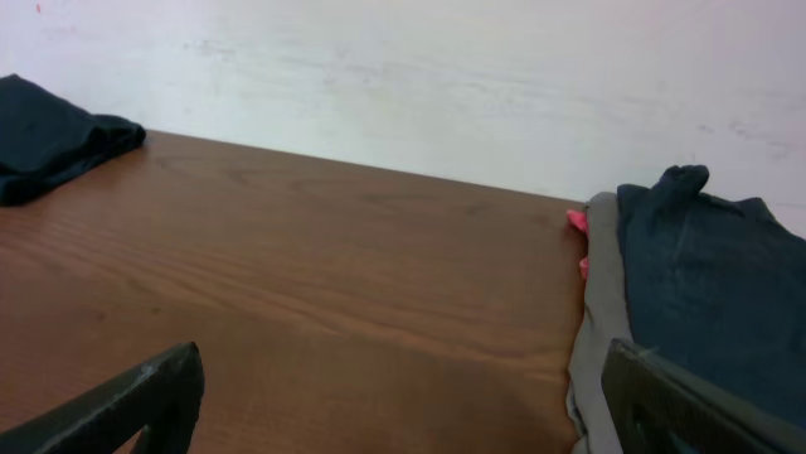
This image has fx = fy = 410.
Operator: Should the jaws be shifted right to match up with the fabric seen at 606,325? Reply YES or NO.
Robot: YES
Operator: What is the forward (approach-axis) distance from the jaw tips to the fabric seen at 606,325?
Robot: 19.2 cm
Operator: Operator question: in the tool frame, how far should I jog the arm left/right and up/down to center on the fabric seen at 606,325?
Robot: 16.4 cm to the right, then 13.7 cm down
